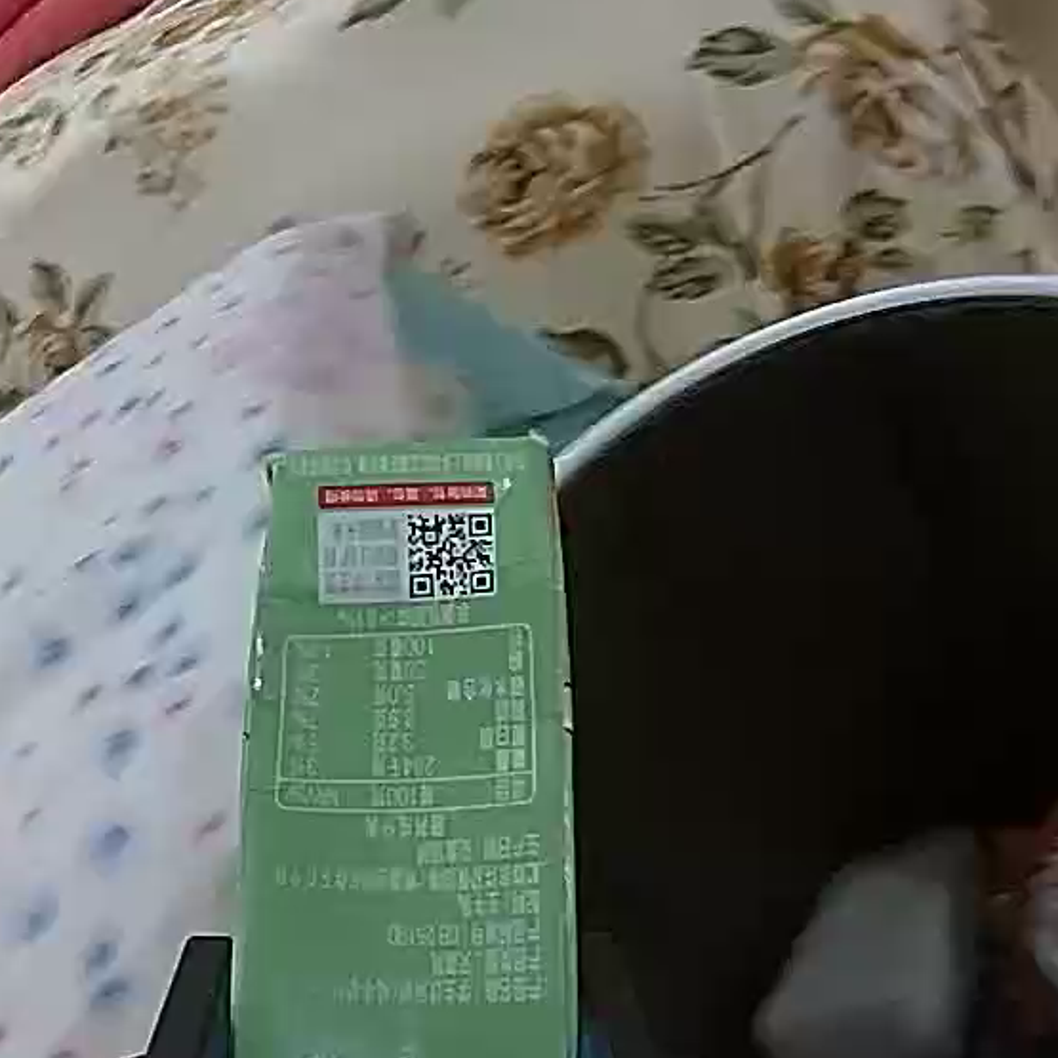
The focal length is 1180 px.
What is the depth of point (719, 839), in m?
0.283
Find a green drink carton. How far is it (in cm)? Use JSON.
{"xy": [405, 847], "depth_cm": 10.9}
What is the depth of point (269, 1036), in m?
0.103
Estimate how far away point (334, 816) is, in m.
0.111
